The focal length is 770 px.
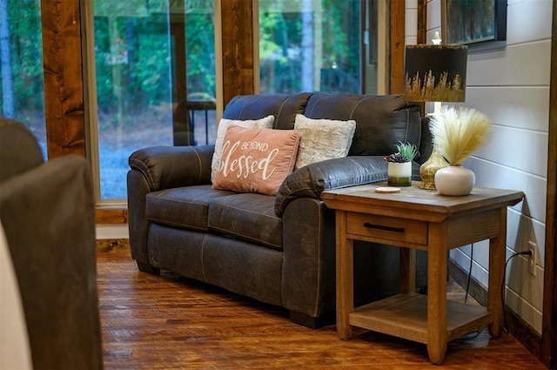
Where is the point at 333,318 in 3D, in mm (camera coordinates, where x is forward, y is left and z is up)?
(3285, -236, -569)

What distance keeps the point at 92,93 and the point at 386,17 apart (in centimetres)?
188

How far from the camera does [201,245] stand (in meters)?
3.70

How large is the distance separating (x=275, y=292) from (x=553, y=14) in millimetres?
1572

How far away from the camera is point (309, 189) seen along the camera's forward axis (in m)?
3.08

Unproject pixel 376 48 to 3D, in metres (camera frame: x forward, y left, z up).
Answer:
(4.75, -0.61, 0.84)

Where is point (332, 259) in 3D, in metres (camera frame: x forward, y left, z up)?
(3.13, -0.22, -0.30)

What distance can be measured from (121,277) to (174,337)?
1107 millimetres

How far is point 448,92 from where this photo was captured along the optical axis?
2953 mm

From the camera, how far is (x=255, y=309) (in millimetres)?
3496

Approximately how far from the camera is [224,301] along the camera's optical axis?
11.9 ft

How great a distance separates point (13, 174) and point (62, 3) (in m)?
3.51

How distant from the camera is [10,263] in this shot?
1.17m

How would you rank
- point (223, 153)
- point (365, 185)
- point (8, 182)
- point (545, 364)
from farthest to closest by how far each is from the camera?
point (223, 153)
point (365, 185)
point (545, 364)
point (8, 182)

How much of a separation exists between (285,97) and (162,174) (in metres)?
0.76

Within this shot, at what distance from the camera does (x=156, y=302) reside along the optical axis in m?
3.64

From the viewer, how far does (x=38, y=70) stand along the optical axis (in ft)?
15.7

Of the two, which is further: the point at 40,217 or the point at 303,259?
the point at 303,259

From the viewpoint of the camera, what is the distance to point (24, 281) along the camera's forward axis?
1.21 m

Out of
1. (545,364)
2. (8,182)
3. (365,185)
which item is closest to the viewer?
(8,182)

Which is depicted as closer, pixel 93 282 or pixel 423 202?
pixel 93 282

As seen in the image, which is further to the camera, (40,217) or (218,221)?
(218,221)

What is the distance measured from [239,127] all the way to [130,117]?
3.93ft
